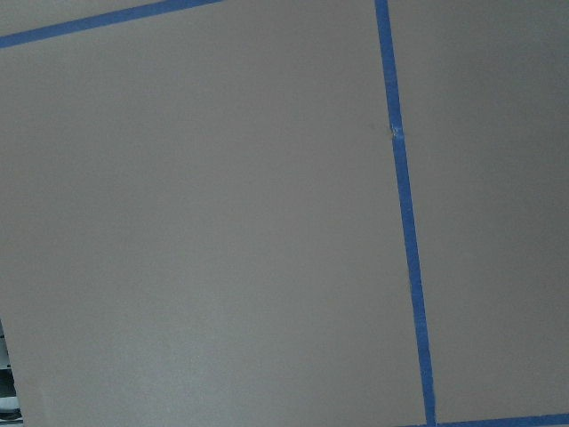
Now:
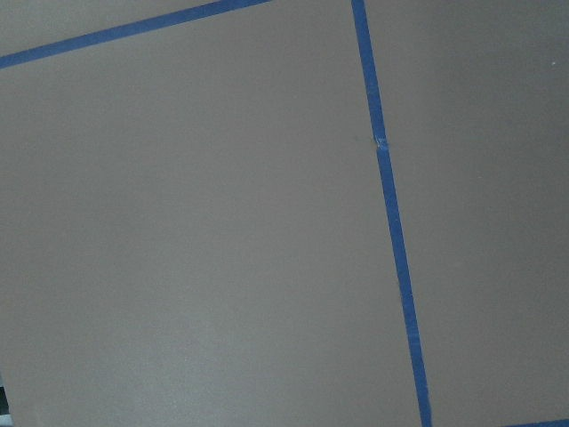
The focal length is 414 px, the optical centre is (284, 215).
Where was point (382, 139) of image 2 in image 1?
[398, 128]
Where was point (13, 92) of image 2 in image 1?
[31, 68]
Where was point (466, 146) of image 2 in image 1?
[481, 138]
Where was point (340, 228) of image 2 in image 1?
[352, 215]
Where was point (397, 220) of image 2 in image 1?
[410, 209]
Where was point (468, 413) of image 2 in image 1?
[472, 403]
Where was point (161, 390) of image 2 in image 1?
[167, 370]
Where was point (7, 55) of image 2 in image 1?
[26, 30]
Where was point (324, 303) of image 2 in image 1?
[333, 290]
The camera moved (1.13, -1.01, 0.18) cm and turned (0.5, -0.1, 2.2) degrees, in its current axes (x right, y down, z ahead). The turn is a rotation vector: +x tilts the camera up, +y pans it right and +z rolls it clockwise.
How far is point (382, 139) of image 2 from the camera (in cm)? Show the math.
Same point in image 1: (398, 128)
Lens distortion: small
With the camera's turn undone = (398, 128) rotated by (-0.5, 0.1, -2.2) degrees = (395, 127)
Disparity in x = 395 - 382 = 13 px
Pixels from centre = 395 - 284 = 111 px
Depth = (focal length * move right - pixels from centre * move ahead) / disparity = (414 * 1.13 - 111 * 0.18) / 13 = (467.82 - 19.98) / 13 = 447.84 / 13 = 34.4 cm
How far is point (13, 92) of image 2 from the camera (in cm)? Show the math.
Same point in image 1: (31, 68)
Lens distortion: small
With the camera's turn undone = (31, 68) rotated by (-0.5, 0.1, -2.2) degrees = (27, 82)
Disparity in x = 27 - 13 = 14 px
Pixels from centre = 27 - 284 = -257 px
Depth = (focal length * move right - pixels from centre * move ahead) / disparity = (414 * 1.13 - (-257) * 0.18) / 14 = (467.82 - (-46.26)) / 14 = 514.08 / 14 = 36.7 cm
